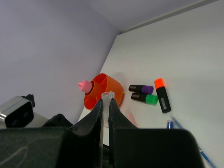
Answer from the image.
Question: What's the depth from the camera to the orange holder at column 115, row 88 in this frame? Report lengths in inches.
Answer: Approximately 19.2 inches.

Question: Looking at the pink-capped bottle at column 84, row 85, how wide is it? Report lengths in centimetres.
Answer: Approximately 4.9 centimetres.

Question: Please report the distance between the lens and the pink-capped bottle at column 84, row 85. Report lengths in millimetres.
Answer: Approximately 471 millimetres.

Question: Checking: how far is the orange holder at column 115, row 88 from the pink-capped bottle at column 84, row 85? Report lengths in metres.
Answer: Approximately 0.107 metres.

